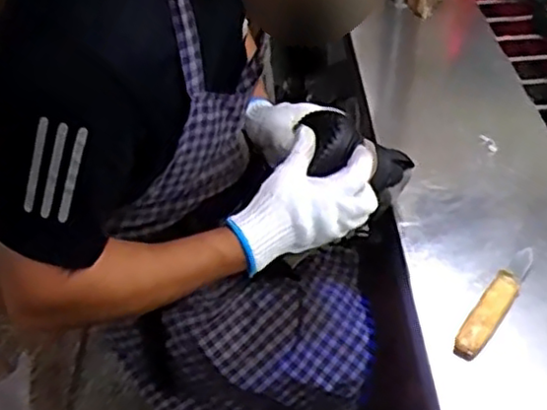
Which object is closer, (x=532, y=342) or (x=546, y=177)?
(x=532, y=342)

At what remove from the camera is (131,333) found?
89.5 cm

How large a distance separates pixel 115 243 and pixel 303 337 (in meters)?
0.299

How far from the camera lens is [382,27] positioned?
1360mm

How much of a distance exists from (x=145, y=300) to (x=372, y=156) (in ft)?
0.942

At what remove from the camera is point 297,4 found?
4.737 ft

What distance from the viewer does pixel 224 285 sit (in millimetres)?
899

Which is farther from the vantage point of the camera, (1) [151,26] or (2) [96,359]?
(2) [96,359]

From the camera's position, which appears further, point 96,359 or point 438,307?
point 96,359

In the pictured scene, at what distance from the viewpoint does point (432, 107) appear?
1367 mm

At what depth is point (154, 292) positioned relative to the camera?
0.672 metres

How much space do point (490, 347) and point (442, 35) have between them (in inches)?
33.65

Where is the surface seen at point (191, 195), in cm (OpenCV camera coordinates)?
(-9.7, -1.1, 81.1)

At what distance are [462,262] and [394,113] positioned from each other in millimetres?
684

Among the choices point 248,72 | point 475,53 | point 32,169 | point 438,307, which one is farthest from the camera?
point 475,53

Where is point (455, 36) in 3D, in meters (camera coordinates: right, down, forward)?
(0.382, -0.352, 1.418)

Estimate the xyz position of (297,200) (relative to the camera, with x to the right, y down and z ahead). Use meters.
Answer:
(0.026, -0.005, 0.736)

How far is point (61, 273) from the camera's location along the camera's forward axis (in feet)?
2.082

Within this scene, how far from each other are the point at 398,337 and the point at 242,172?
0.950 ft

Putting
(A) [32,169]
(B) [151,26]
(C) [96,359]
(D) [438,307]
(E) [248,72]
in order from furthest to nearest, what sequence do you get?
1. (C) [96,359]
2. (E) [248,72]
3. (D) [438,307]
4. (B) [151,26]
5. (A) [32,169]

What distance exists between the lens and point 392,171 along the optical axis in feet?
2.639

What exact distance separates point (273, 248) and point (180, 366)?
255 millimetres

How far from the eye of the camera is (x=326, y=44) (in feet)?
5.143
